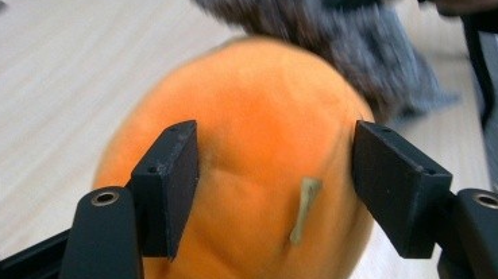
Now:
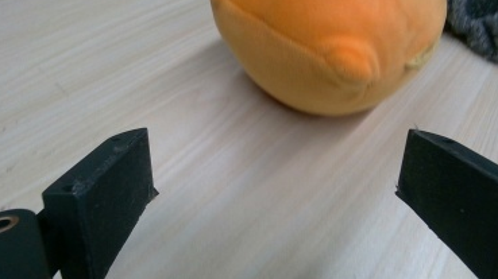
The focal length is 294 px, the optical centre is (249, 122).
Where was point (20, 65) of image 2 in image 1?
out of view
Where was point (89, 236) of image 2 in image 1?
on the gripper
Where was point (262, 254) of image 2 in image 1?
out of view
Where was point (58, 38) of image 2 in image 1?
out of view
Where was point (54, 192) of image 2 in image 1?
on the gripper
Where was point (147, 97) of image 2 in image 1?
out of view
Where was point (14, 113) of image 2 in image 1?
out of view
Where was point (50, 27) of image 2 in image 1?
out of view
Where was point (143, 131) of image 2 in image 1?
on the gripper
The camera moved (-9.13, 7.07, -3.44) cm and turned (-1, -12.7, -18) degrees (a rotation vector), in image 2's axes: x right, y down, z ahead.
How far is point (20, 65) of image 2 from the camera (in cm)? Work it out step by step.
Same point in image 1: out of view, so can't triangulate
Depth ≈ 22.5 cm
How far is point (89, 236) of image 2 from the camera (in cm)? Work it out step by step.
Same point in image 1: it moves with the camera, so can't triangulate
Depth ≈ 6.1 cm
